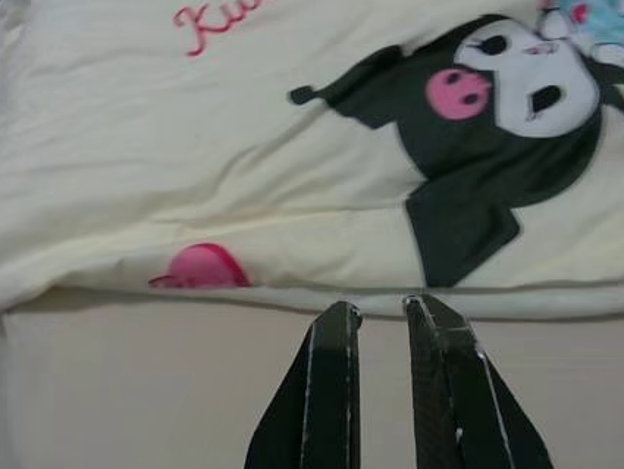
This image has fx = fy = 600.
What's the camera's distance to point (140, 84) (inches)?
17.3 in
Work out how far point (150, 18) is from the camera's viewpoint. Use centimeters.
46.3 cm
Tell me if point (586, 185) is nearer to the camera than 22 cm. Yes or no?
no
